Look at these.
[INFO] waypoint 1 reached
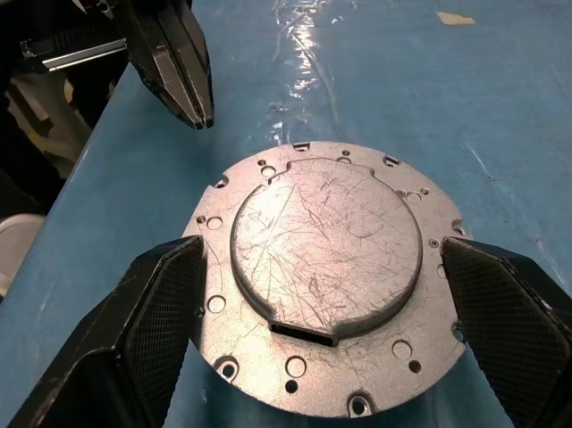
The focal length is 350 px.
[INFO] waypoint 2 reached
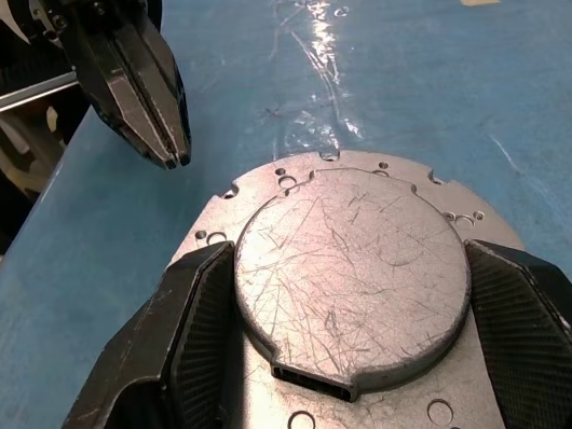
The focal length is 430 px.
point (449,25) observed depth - 28.8 centimetres.
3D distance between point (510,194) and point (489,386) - 11.3 centimetres.
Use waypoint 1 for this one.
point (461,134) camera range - 20.2 centimetres.
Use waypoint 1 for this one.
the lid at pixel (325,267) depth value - 9.3 centimetres.
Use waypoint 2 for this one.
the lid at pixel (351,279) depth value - 9.2 centimetres.
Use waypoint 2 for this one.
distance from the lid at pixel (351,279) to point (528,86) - 19.4 centimetres.
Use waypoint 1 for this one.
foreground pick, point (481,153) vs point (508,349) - Point (508,349).
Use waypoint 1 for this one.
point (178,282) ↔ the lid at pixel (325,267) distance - 3.8 centimetres.
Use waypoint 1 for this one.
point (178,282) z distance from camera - 8.4 centimetres.
